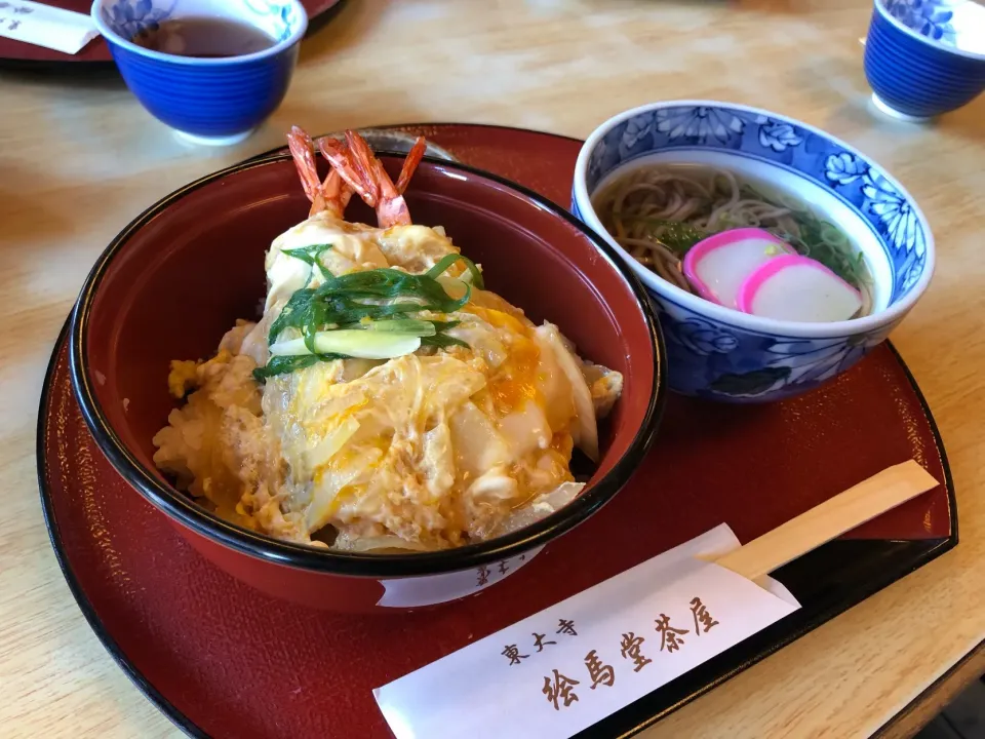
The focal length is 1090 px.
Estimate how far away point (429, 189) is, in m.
0.358
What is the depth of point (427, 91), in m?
0.500
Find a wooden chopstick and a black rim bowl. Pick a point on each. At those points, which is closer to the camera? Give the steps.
Wooden chopstick: pixel (830, 519), depth ≈ 33.3 cm
Black rim bowl: pixel (348, 558), depth ≈ 25.3 cm
Depths: 25.3 < 33.3
Closer: black rim bowl
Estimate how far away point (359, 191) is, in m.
0.347
